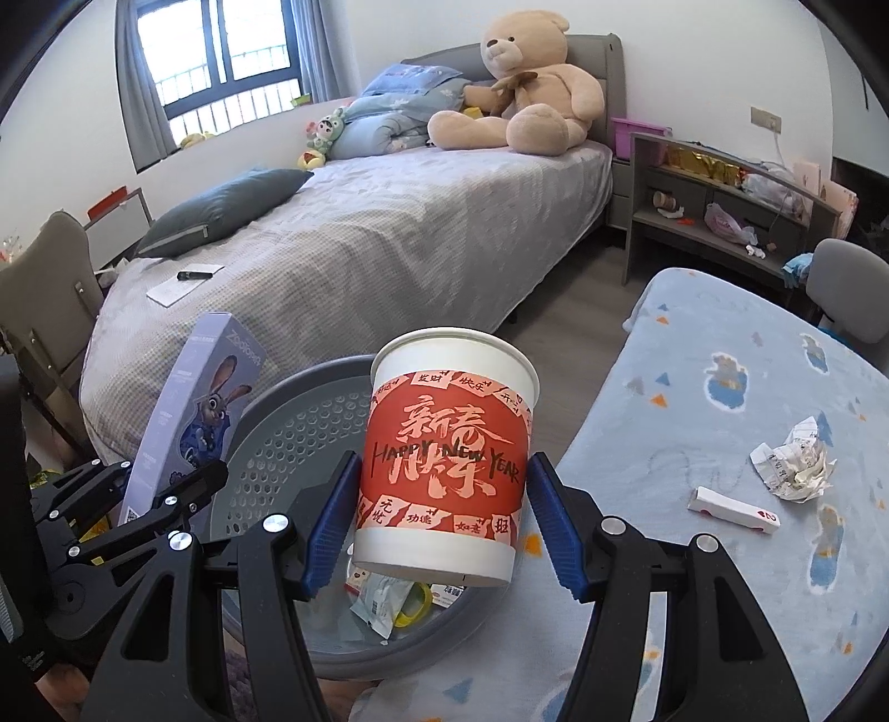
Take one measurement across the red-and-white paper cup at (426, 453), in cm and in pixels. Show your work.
True span ~ 5.3 cm
Opposite edges: (364, 447), (525, 463)
Apparent span = sqrt((525 - 364)**2 + (463 - 447)**2) = 162 px
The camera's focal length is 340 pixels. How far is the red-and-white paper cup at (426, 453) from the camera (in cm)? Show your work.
Distance from the camera = focal length * true span / apparent span = 340 * 5.3 / 162 = 11.1 cm
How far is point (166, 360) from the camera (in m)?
0.333
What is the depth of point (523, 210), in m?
0.792
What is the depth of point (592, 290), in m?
1.167
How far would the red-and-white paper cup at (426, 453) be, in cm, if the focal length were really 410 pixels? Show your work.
Distance from the camera = focal length * true span / apparent span = 410 * 5.3 / 162 = 13.4 cm
